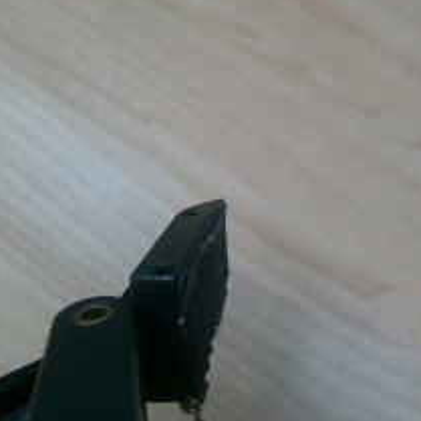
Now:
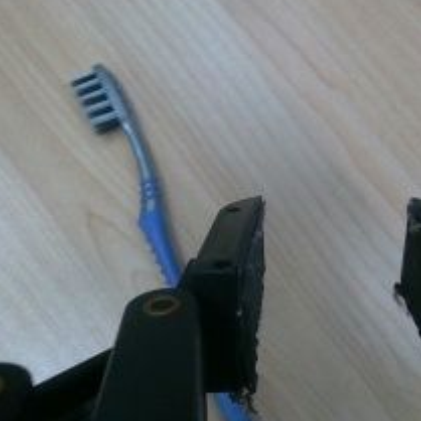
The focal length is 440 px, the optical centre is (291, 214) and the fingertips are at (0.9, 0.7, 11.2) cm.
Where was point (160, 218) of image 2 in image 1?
out of view
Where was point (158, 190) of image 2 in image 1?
out of view
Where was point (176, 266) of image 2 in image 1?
out of view
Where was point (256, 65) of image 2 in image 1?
[54, 113]
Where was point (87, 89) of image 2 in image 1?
out of view
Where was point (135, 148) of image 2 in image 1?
out of view
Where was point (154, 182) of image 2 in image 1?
out of view
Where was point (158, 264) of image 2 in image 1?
out of view
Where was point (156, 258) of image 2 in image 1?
out of view
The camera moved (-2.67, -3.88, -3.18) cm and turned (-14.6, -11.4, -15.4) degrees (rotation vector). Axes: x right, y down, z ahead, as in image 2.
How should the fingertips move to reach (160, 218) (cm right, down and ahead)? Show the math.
In image 1: out of view, so can't triangulate
Depth ≈ 18.1 cm
Right of the camera = (x - centre x) × depth / focal length = (160 - 291) × 18.1 / 440 = -5.4 cm
Down from the camera = (y - centre y) × depth / focal length = (218 - 214) × 18.1 / 440 = 0.2 cm
From the fingertips = (right, down, depth) - fingertips = (-5.4, 0.2, 18.1) - (0.9, 0.7, 11.2) = (-6.3, -0.5, 6.9) cm
Is that point where the fingertips would close? no
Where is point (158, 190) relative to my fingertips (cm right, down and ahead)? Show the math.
In image 1: out of view, so can't triangulate
Depth ≈ 18.6 cm
Right of the camera = (x - centre x) × depth / focal length = (158 - 291) × 18.6 / 440 = -5.6 cm
Down from the camera = (y - centre y) × depth / focal length = (190 - 214) × 18.6 / 440 = -1.0 cm
From the fingertips = (right, down, depth) - fingertips = (-5.6, -1.0, 18.6) - (0.9, 0.7, 11.2) = (-6.5, -1.7, 7.4) cm
Is that point where the fingertips would close? no
